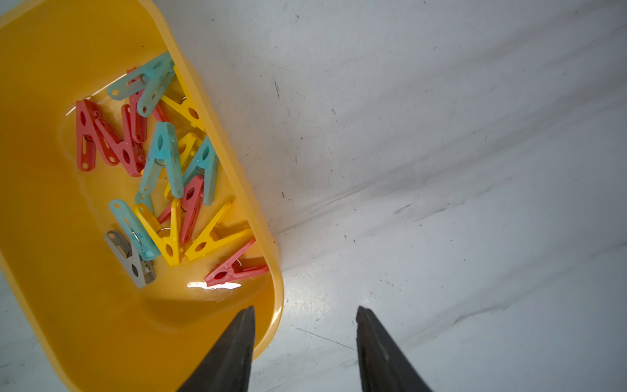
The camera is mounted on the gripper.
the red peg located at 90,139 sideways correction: 19.5 centimetres left
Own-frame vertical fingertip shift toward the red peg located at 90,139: up
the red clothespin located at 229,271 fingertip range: 11.6 centimetres
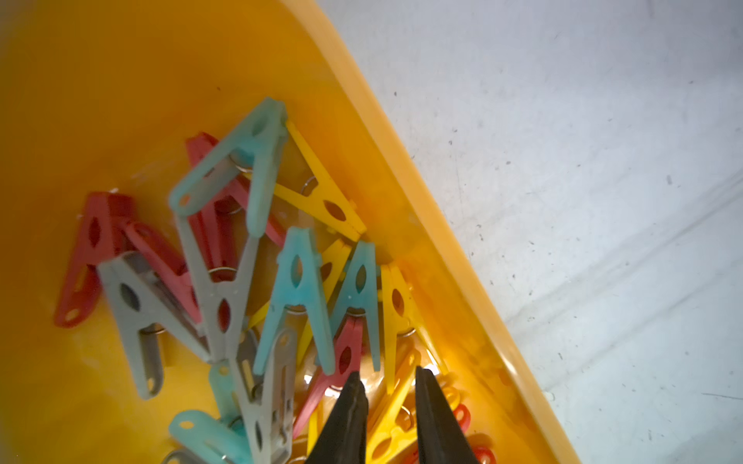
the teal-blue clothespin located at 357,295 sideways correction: 1.1 centimetres left
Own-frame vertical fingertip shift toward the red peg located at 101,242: up
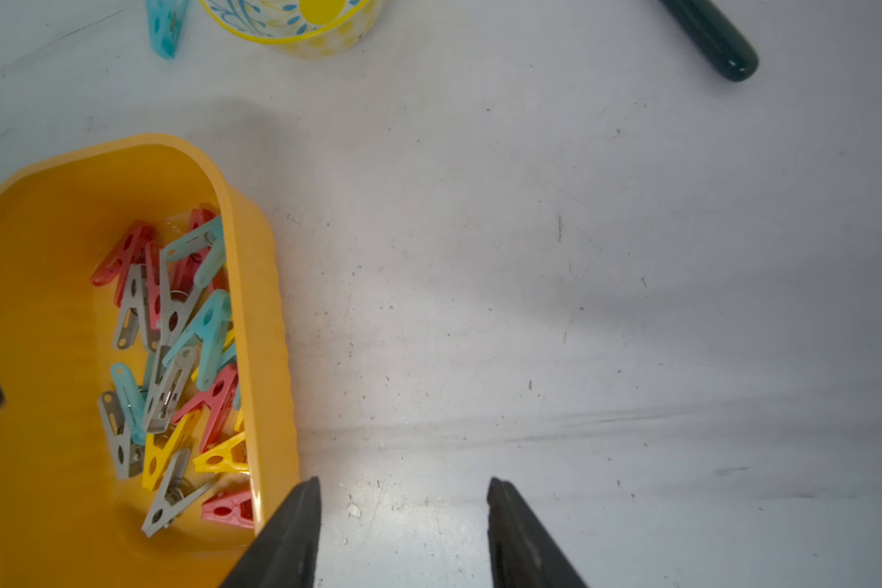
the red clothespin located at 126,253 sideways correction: 19.5 centimetres left
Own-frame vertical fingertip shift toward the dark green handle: up
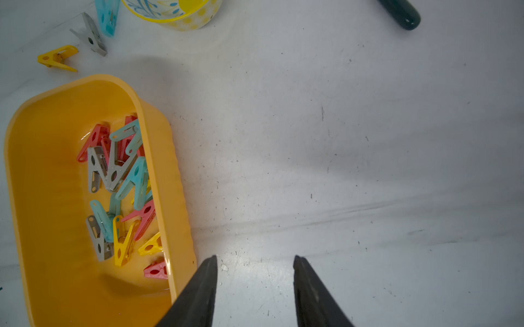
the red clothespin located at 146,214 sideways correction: 13.2 centimetres left
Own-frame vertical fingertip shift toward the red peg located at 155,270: down
